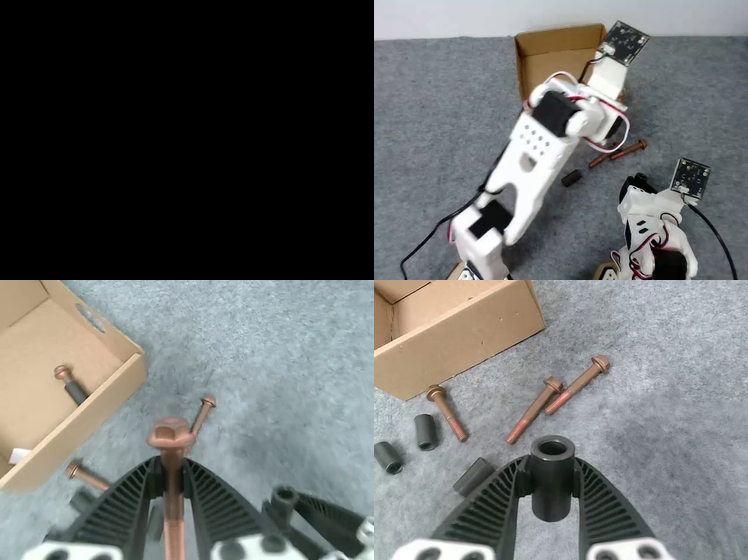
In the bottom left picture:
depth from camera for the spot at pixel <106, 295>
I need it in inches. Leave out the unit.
14.5
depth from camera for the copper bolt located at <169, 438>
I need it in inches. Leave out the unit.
4.6
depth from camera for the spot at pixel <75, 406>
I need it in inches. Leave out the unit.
12.8
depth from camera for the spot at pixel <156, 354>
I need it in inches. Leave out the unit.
13.8
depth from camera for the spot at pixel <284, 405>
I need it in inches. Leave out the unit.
13.5
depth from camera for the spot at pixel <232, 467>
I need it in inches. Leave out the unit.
12.6
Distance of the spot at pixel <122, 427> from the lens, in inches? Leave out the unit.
12.7
